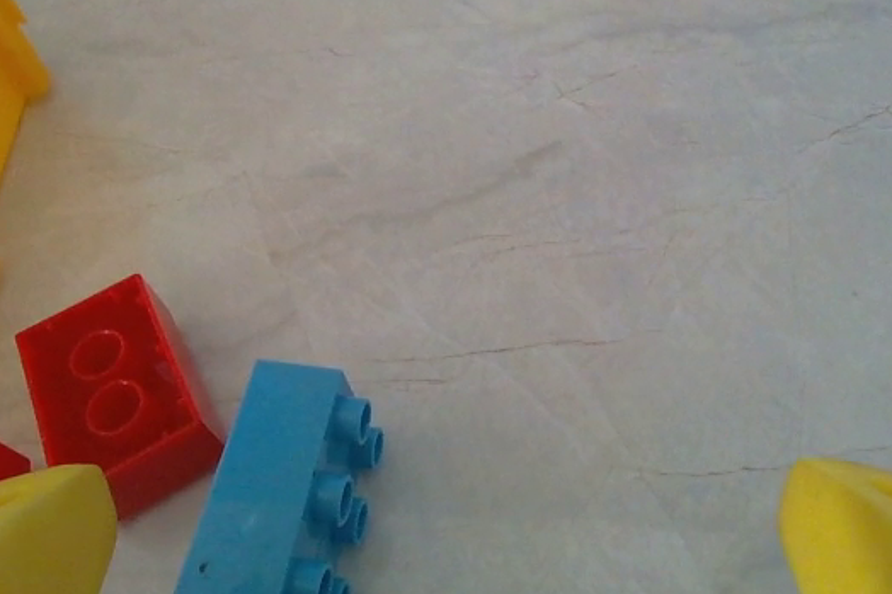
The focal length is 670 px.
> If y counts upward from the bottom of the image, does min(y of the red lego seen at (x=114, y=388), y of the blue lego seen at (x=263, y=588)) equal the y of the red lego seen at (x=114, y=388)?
no
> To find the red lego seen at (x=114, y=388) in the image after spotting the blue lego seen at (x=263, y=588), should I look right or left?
left
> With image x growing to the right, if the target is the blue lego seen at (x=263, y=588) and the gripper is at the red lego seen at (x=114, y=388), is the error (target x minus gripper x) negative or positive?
positive
